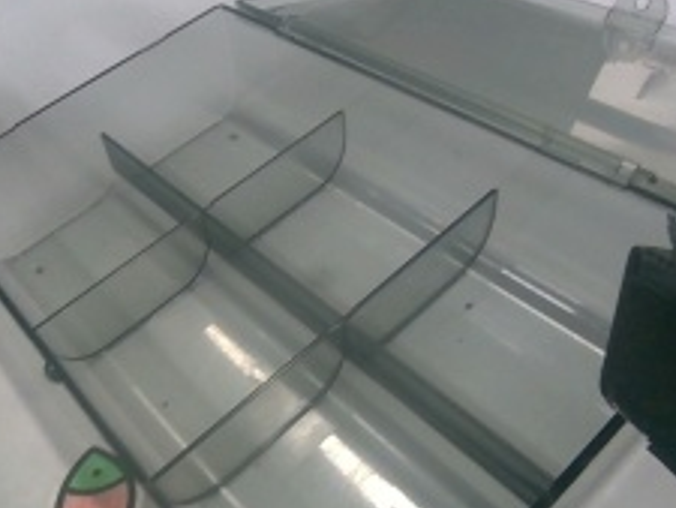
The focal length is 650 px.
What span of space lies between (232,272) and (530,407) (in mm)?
91

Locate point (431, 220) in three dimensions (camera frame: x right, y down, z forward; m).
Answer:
(0.029, -0.010, 0.215)

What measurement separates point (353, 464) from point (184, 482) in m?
0.042

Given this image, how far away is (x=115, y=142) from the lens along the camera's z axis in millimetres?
216

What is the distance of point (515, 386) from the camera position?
175 mm

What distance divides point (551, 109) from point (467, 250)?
83 mm

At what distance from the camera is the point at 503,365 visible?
0.587ft

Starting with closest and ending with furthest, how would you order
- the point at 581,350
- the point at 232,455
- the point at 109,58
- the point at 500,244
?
1. the point at 232,455
2. the point at 581,350
3. the point at 500,244
4. the point at 109,58

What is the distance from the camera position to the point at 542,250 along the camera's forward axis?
0.204 meters

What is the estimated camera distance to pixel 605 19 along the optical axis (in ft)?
0.921

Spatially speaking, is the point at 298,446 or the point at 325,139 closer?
the point at 298,446

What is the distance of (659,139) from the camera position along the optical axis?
0.762 feet

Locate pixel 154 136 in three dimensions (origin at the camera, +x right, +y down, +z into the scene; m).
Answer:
(-0.070, -0.045, 0.243)

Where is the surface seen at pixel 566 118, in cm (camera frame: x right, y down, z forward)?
(7.8, -4.7, 24.4)

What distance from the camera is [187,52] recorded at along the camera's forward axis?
0.758 feet

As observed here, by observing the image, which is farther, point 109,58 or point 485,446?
point 109,58

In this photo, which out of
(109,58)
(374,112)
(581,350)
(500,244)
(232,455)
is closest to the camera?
(232,455)

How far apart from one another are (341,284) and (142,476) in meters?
0.096

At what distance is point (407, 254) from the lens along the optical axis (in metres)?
0.206

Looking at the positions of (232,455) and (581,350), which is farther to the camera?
(581,350)

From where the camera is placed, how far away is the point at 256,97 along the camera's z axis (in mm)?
268

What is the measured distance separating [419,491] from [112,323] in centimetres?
9.9

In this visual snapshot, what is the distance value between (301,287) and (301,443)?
0.143 ft
